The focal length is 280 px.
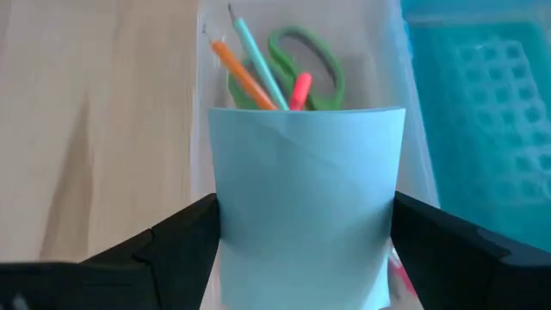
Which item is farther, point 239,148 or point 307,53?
point 307,53

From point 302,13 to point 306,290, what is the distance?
20.9 cm

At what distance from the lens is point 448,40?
0.215 meters

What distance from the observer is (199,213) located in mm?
84

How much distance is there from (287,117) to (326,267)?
48 mm

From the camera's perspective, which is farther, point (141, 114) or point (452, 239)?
point (141, 114)

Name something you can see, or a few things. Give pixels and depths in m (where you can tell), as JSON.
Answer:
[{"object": "red pen", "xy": [300, 89], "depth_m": 0.191}, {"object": "teal pencil", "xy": [257, 63], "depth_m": 0.199}, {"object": "orange pencil", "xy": [245, 77]}]

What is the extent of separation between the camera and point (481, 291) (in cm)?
6.2

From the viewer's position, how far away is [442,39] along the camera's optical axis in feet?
0.706

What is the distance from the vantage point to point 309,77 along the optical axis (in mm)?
193

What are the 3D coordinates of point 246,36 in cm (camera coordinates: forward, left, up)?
(20.7, 2.5, 8.9)

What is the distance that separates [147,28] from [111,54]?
35 millimetres

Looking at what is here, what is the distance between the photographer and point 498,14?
22.0cm

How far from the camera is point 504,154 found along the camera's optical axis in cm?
19.2

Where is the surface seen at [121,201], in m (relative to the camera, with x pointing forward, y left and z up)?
(0.189, 0.108, -0.031)

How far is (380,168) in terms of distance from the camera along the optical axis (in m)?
0.085

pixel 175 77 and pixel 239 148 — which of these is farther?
pixel 175 77

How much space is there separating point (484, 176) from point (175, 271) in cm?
20.4
